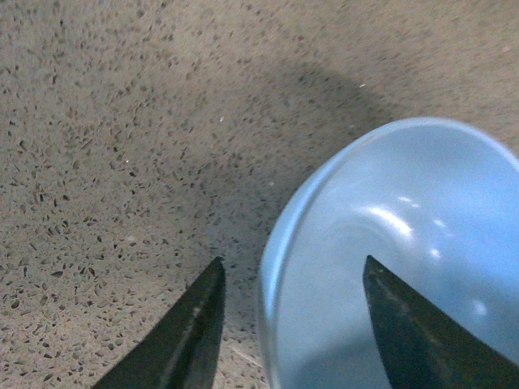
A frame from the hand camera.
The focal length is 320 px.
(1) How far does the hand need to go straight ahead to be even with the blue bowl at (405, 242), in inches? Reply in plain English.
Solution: The blue bowl at (405, 242) lies ahead of the gripper tips, along the gripper axis, by 2.2 in.
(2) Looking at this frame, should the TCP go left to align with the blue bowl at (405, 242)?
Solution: No
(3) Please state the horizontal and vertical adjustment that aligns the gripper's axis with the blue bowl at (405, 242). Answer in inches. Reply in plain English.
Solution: To line the gripper up with the blue bowl at (405, 242) in its own frame, it should move 2.6 in right and 1.3 in down.
